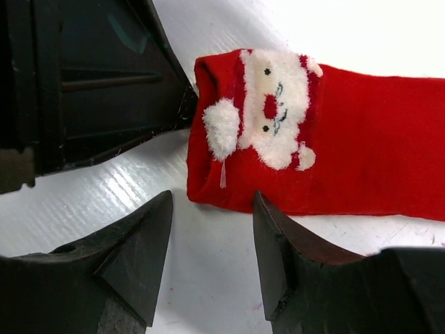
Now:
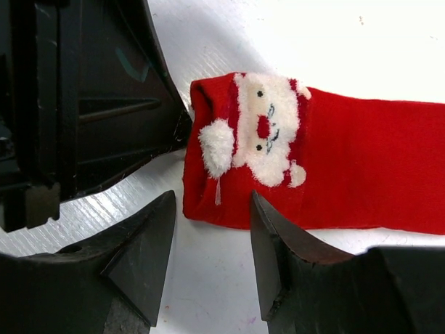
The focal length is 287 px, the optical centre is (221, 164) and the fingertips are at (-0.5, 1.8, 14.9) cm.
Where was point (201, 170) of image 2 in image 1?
[205, 152]
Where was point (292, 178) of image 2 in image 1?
[301, 161]
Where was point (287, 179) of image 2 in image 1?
[295, 162]
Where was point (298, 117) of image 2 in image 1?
[308, 97]
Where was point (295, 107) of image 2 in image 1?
[305, 85]
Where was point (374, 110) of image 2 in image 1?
[394, 87]
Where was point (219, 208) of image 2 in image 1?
[224, 191]
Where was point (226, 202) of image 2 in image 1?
[231, 186]
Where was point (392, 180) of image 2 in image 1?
[411, 164]
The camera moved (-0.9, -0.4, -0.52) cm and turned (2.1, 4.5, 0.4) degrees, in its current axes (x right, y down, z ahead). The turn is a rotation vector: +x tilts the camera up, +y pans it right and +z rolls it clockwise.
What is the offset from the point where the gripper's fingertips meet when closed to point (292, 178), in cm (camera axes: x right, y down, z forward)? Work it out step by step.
In image 1: (301, 161)
Lens distortion: small
With the camera's turn undone = (301, 161) rotated by (-2.1, -4.5, -0.4) degrees = (277, 171)
Parallax in x = 277 − 292 = -15 px
Pixels from centre = 277 − 221 = 56 px
Depth = (focal length × move right − pixels from centre × move ahead) / parallax = (287 × (-0.9) − 56 × (-0.52)) / (-15) = (-258.3 − (-29.12)) / (-15) = -229.18 / (-15) = 15.3 cm
Right of the camera = (x − centre x) × depth / focal length = (292 − 221) × 15.3 / 287 = 3.8 cm
Down from the camera = (y − centre y) × depth / focal length = (178 − 164) × 15.3 / 287 = 0.7 cm
From the fingertips = (right, down, depth) − fingertips = (3.8, 0.7, 15.3) − (-0.5, 1.8, 14.9) = (4.3, -1.1, 0.4) cm
Is that point where the fingertips would close? maybe
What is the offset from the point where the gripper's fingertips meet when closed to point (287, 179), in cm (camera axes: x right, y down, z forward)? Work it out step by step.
In image 1: (295, 162)
Lens distortion: small
With the camera's turn undone = (295, 162) rotated by (-2.1, -4.5, -0.4) degrees = (271, 172)
Parallax in x = 271 − 287 = -16 px
Pixels from centre = 271 − 221 = 50 px
Depth = (focal length × move right − pixels from centre × move ahead) / parallax = (287 × (-0.9) − 50 × (-0.52)) / (-16) = (-258.3 − (-26)) / (-16) = -232.3 / (-16) = 14.5 cm
Right of the camera = (x − centre x) × depth / focal length = (287 − 221) × 14.5 / 287 = 3.3 cm
Down from the camera = (y − centre y) × depth / focal length = (179 − 164) × 14.5 / 287 = 0.8 cm
From the fingertips = (right, down, depth) − fingertips = (3.3, 0.8, 14.5) − (-0.5, 1.8, 14.9) = (3.8, -1.0, -0.4) cm
Is that point where the fingertips would close? maybe
